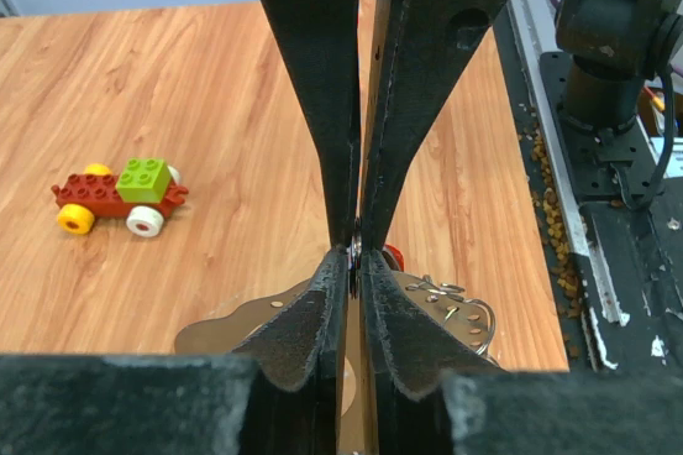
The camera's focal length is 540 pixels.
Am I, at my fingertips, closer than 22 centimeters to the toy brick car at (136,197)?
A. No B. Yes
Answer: A
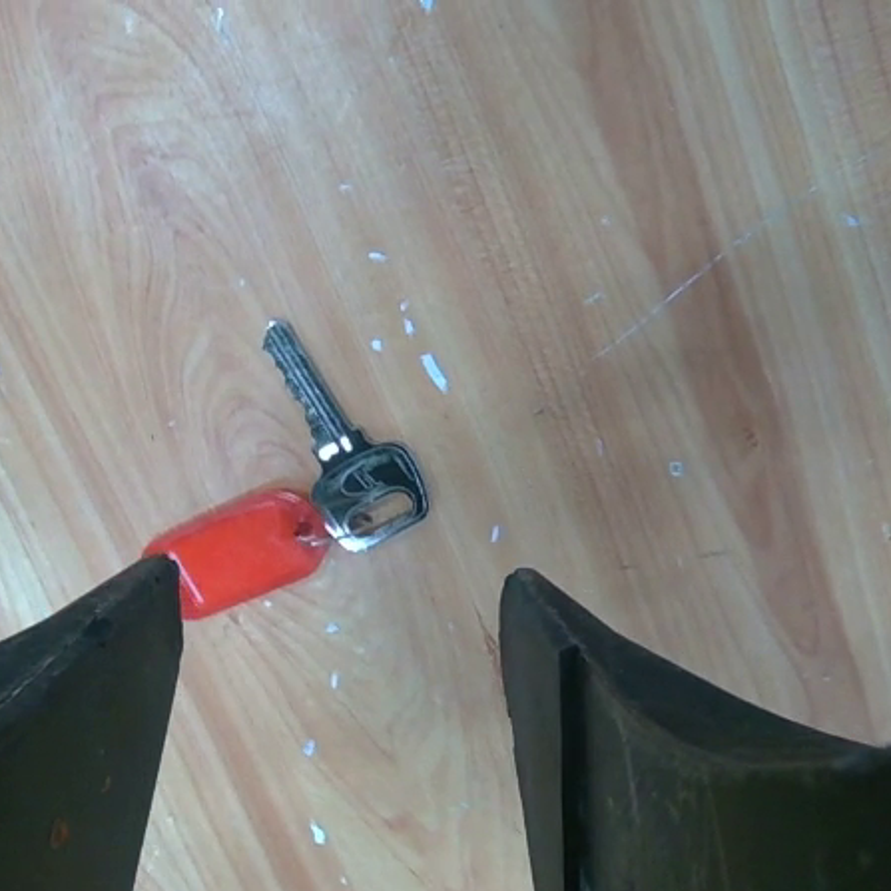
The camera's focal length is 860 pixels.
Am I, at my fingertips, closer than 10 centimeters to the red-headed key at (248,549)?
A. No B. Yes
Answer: B
